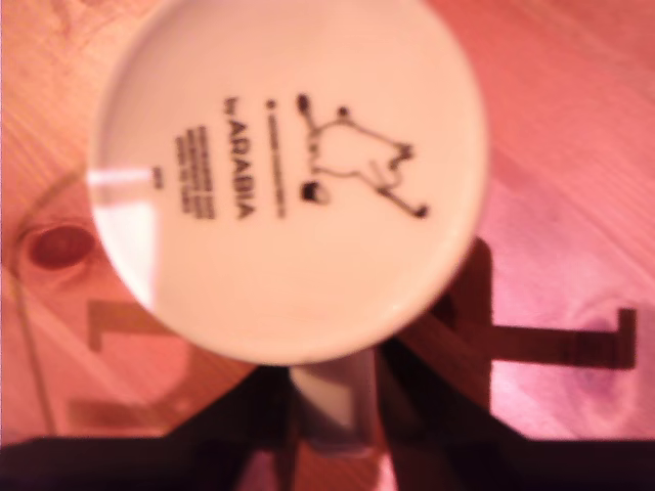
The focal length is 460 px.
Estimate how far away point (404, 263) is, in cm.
7.9
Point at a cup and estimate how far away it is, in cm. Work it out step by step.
Pixel: (288, 179)
Opposite edges: (106, 89), (456, 268)
Apparent size = √((456 - 106)² + (268 - 89)²) = 393 px
Actual size ≈ 7.0 cm
Distance = focal length · actual size / apparent size = 460 · 7.0 / 393 = 8.2 cm
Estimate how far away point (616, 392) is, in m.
0.148
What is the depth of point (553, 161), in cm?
14.9
